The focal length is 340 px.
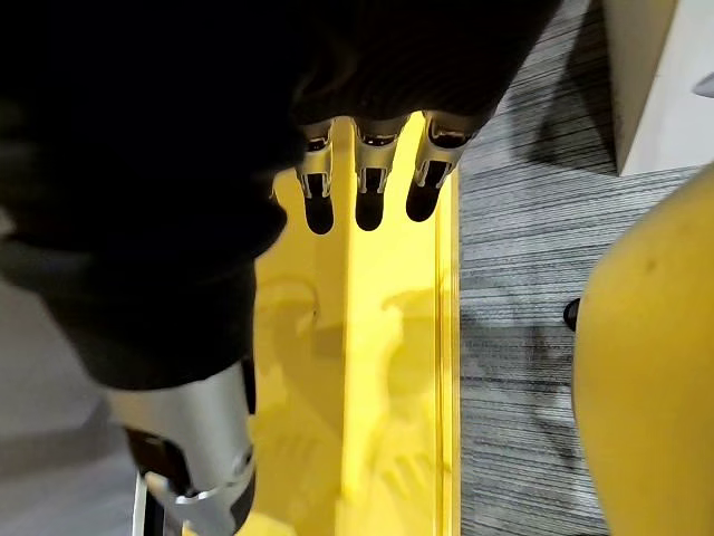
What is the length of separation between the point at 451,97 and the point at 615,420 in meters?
0.16

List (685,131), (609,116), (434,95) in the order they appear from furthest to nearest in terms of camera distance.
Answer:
(609,116) > (685,131) > (434,95)

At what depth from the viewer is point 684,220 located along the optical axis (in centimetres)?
12.2

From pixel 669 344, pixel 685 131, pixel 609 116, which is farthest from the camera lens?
pixel 609 116

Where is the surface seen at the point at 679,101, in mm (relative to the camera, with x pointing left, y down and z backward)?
(-327, -180, -322)

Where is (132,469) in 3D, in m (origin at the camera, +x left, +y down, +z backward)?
(0.503, 0.433, -0.776)

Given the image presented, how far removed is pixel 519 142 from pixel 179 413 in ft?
2.12

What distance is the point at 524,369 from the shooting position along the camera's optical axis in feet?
1.75

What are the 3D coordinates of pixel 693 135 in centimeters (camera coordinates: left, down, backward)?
(-39.7, -17.0, -37.5)

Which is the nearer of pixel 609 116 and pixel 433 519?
pixel 433 519

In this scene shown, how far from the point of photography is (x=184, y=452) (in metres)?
0.07

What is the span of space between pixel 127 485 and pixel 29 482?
7.71 inches

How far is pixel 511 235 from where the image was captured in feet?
1.84

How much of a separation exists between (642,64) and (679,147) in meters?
0.14

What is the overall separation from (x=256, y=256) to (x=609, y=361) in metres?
0.16

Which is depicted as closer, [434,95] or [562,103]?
[434,95]

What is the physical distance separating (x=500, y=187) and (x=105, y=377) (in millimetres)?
622

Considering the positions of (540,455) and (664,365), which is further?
(540,455)

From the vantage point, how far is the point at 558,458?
0.50m

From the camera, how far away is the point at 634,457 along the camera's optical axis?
0.14 metres

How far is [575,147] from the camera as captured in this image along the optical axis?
521mm

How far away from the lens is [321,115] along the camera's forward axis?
0.07m

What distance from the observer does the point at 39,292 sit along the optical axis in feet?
0.18
